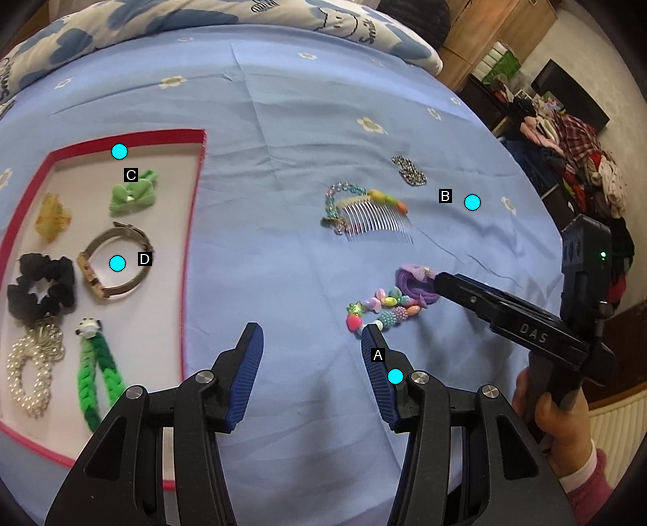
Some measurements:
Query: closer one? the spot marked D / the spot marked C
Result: the spot marked D
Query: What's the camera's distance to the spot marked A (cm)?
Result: roughly 7.7cm
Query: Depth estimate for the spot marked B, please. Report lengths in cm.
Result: roughly 33.2cm
